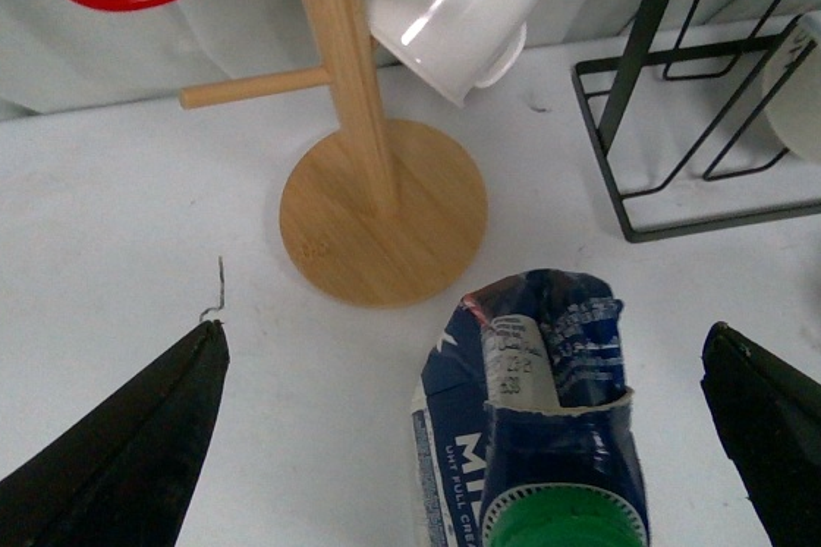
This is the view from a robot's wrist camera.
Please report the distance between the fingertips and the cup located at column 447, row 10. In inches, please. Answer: 6.4 inches
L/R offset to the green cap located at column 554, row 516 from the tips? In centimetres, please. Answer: Right by 1.8 centimetres
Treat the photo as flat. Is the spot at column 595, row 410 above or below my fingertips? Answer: Below
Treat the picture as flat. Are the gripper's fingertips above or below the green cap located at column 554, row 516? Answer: Above
